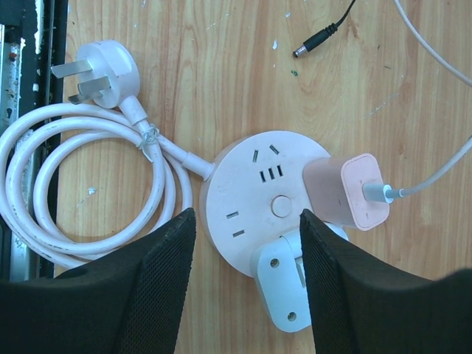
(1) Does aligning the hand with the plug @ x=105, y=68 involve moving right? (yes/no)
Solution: no
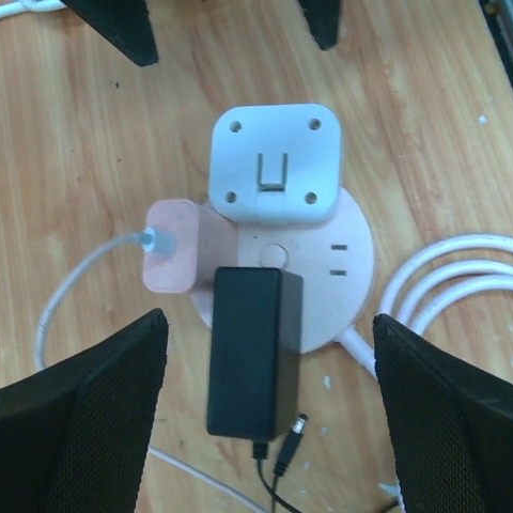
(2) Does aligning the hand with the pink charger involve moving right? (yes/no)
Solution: no
